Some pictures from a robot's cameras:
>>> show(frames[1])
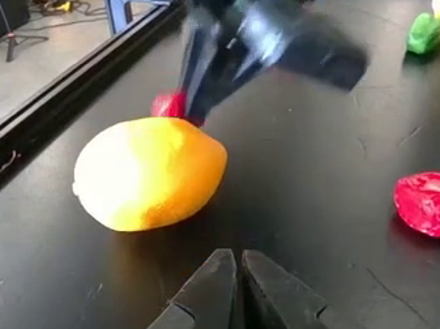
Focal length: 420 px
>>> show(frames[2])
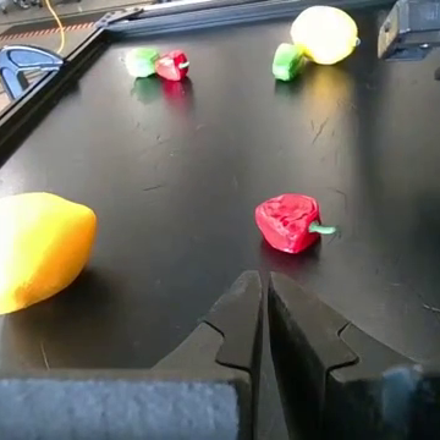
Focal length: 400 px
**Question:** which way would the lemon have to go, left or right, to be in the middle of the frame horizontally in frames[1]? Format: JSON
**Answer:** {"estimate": "right"}

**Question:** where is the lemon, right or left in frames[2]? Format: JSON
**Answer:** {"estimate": "left"}

